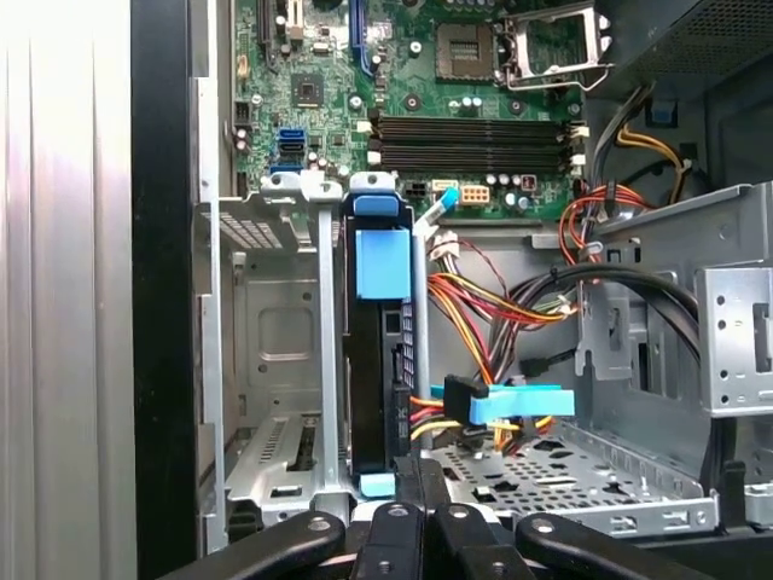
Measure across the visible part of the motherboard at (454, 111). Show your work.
Real span ≈ 24.1 cm
Endpoints: (234, 111), (582, 111)
Span in pixels = 582 - 234 = 348 px
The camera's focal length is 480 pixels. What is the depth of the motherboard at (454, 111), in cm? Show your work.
Depth = focal length · real span / span in pixels = 480 · 24.1 / 348 = 33.2 cm
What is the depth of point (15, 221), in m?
0.31
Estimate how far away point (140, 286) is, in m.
0.15
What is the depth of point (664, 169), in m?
0.36
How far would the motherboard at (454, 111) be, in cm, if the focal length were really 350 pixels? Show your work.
Depth = focal length · real span / span in pixels = 350 · 24.1 / 348 = 24.2 cm
